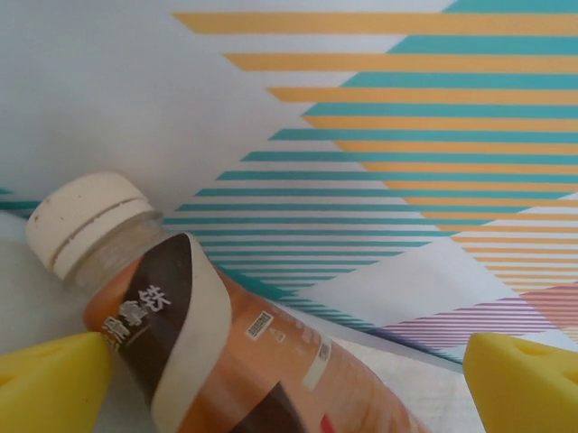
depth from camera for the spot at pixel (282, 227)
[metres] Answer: Looks like 0.127 m.
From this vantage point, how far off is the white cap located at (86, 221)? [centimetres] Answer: Depth: 9.1 cm.
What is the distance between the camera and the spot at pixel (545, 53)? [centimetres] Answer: Its depth is about 7.1 cm.
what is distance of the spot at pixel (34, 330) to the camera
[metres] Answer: I'd say 0.096 m.
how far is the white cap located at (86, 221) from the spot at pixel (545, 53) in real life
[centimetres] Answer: My estimate is 11.1 cm.
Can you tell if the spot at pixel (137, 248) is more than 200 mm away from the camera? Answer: No.
